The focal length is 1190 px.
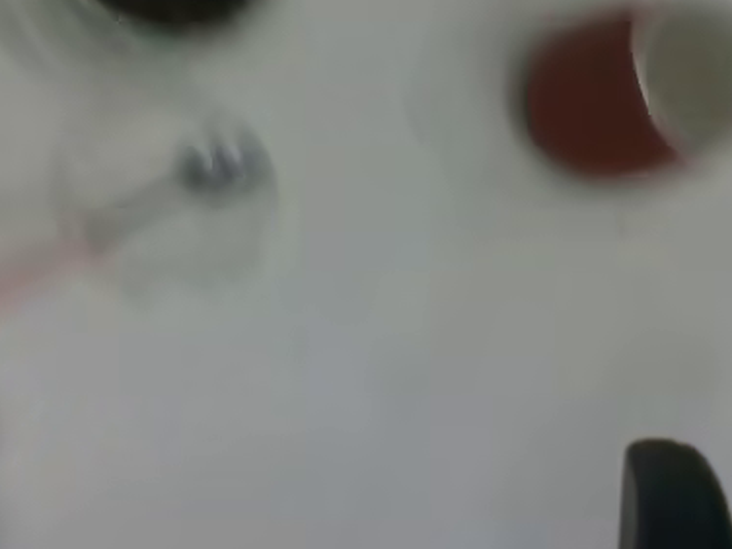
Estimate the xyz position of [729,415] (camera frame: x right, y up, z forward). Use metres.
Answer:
(0.188, -0.074, 0.611)

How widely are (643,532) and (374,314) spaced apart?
1.389ft

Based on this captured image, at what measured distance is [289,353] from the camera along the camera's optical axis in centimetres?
50.9

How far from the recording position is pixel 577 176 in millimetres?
581

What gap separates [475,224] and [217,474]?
0.165m

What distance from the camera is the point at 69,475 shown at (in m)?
0.467

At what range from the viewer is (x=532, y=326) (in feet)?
1.849

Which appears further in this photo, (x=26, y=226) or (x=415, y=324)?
(x=415, y=324)

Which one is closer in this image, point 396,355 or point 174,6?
point 174,6

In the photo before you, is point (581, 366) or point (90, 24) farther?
point (581, 366)

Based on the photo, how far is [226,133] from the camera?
504 mm

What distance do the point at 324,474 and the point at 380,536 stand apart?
0.128ft

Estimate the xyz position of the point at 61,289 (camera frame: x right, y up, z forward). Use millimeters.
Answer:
(-117, -6, 471)

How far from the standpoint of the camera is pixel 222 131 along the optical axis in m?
0.504

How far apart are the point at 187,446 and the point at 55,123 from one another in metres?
0.138

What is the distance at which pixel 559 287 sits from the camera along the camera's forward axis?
57.2 centimetres

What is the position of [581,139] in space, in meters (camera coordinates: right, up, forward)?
(0.096, 0.061, 0.527)

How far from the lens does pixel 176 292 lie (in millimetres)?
490

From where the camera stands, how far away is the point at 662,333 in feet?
1.959

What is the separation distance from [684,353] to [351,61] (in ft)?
0.748
